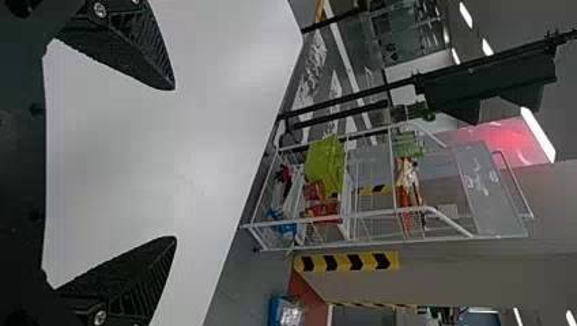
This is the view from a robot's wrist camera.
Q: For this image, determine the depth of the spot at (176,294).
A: The range from the camera to the spot at (176,294) is 0.360 m.
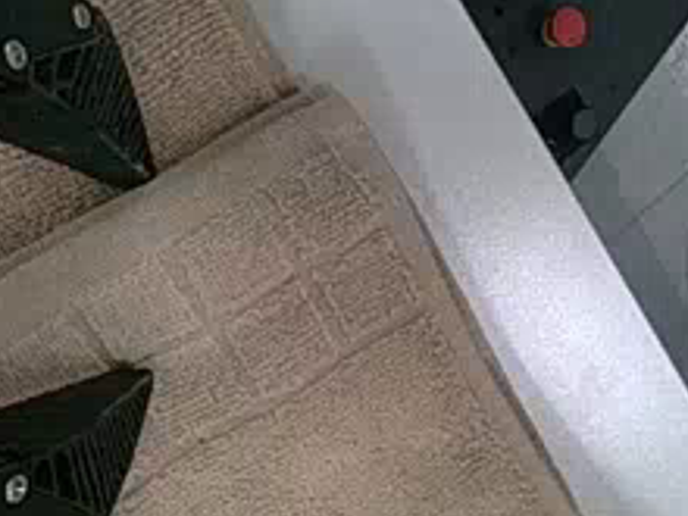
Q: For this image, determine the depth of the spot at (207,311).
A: The range from the camera to the spot at (207,311) is 0.192 m.
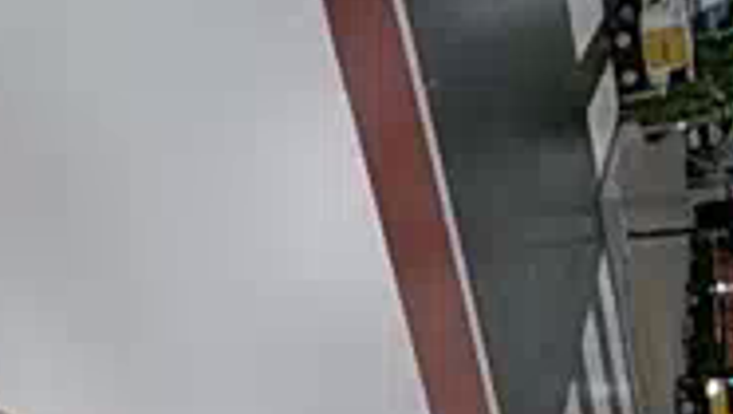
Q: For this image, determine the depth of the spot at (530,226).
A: The range from the camera to the spot at (530,226) is 4.511 m.
